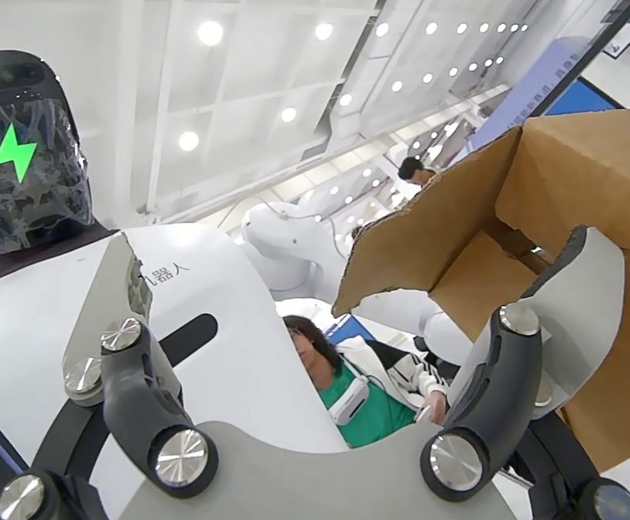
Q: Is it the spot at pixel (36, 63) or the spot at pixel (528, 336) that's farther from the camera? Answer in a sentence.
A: It would be the spot at pixel (36, 63).
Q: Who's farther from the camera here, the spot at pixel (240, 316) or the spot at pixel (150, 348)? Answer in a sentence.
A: The more distant is the spot at pixel (240, 316).
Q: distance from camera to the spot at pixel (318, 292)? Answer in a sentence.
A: The spot at pixel (318, 292) sits about 57.3 cm away.
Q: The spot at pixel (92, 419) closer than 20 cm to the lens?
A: yes
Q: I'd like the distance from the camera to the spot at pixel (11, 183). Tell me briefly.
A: About 37.6 cm from the camera.
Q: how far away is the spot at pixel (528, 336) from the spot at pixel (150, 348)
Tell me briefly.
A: ~8.2 cm
